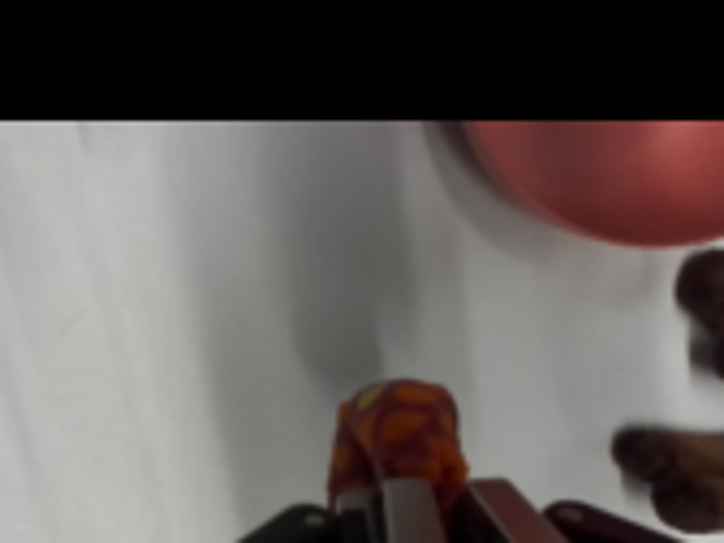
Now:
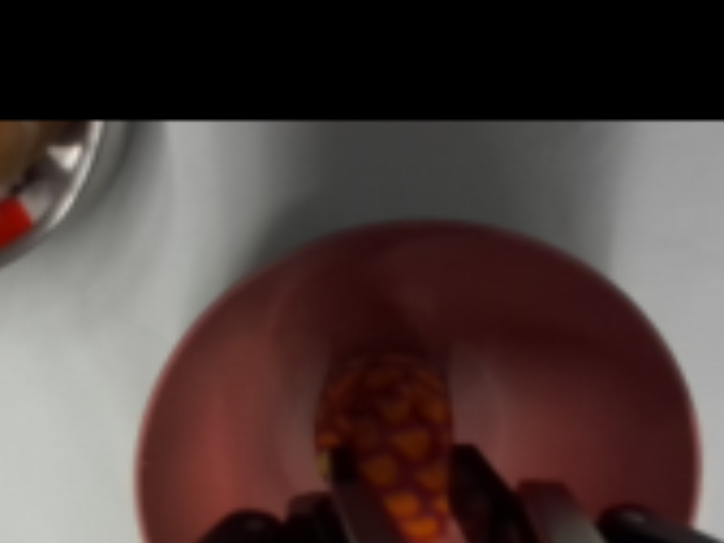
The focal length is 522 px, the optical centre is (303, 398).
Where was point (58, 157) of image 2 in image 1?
out of view
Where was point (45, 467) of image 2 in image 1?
[288, 157]
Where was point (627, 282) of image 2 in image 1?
out of view
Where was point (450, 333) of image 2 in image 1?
out of view
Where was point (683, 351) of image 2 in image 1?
out of view
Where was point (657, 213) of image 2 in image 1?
out of view
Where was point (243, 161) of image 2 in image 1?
out of view
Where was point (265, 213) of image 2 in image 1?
out of view
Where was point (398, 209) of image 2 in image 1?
out of view
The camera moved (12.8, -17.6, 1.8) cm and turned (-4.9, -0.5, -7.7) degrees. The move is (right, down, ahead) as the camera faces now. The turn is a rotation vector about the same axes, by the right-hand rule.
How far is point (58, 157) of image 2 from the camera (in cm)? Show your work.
Match in image 1: out of view, so can't triangulate
Estimated depth ≈ 17.6 cm
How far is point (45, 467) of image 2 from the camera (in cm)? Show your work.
Match in image 1: (288, 157)
Lens distortion: small
Corrected for the turn = (288, 157) rotated by (4.9, 0.5, 7.7) degrees = (329, 101)
Shift in y = 101 − 467 = -366 px
Pixels from centre = 101 − 398 = -297 px
Depth = (focal length × move down − pixels from centre × move ahead) / shift = (522 × (-17.6) − (-297) × 1.8) / (-366) = (-9187.2 − (-534.6)) / (-366) = -8652.6 / (-366) = 23.6 cm
